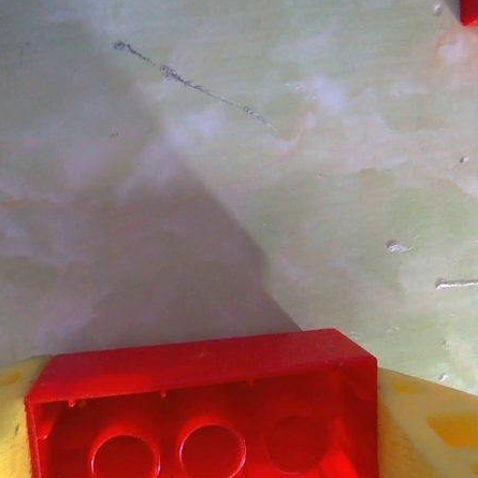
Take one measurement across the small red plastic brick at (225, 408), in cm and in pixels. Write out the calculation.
Physical size ≈ 6.0 cm
Edge pixels: (27, 408), (376, 408)
Apparent size = 376 − 27 = 349 px
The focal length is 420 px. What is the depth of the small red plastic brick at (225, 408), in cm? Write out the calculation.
Distance = focal length × physical size ÷ apparent size = 420 × 6.0 ÷ 349 = 7.2 cm
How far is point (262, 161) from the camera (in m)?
0.097
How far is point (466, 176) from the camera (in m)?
0.101
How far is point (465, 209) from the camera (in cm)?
10.2
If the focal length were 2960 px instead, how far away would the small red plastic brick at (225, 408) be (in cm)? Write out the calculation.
Distance = focal length × physical size ÷ apparent size = 2960 × 6.0 ÷ 349 = 50.9 cm
